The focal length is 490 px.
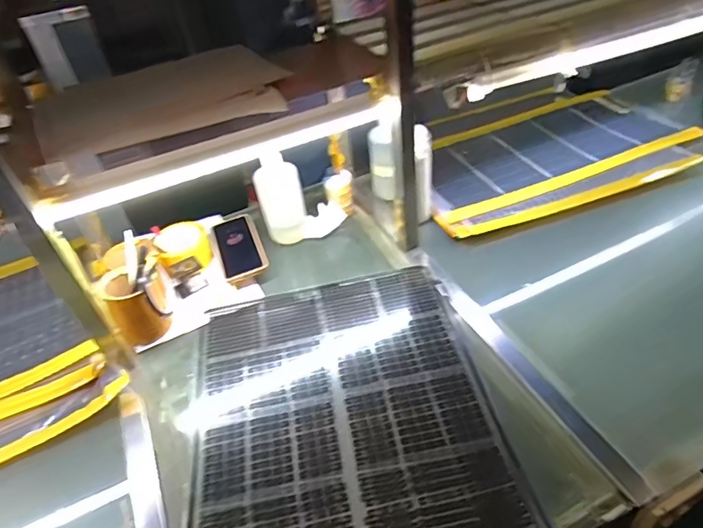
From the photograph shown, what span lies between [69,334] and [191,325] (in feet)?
0.676

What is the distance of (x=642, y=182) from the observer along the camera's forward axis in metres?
0.966

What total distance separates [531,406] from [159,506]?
0.476 meters

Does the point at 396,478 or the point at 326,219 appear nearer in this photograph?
the point at 396,478

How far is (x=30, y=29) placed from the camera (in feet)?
4.724

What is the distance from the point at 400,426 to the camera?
2.060 feet

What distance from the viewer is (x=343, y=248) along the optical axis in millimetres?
964

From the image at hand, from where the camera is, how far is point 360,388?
675 mm

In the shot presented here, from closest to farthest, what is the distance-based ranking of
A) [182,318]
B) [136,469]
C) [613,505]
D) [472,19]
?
1. [613,505]
2. [136,469]
3. [182,318]
4. [472,19]

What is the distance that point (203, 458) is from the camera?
0.622 meters

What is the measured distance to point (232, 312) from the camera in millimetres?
826

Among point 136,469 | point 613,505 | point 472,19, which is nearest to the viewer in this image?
point 613,505

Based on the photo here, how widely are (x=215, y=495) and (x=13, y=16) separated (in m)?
1.567

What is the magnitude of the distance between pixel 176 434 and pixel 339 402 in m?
0.221

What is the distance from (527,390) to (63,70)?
162.2 centimetres

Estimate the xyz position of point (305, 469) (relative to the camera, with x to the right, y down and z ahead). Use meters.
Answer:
(-0.057, 0.250, 0.595)

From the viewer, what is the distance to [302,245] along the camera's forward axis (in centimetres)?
94.7

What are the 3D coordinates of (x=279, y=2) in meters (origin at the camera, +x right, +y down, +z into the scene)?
(-0.190, -0.685, 1.284)

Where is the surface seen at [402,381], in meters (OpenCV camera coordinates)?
(0.070, 0.163, 0.676)

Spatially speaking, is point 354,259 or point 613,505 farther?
point 354,259

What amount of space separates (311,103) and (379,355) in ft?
1.874

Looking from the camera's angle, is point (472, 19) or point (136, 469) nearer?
point (136, 469)

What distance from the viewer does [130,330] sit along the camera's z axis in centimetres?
77.0
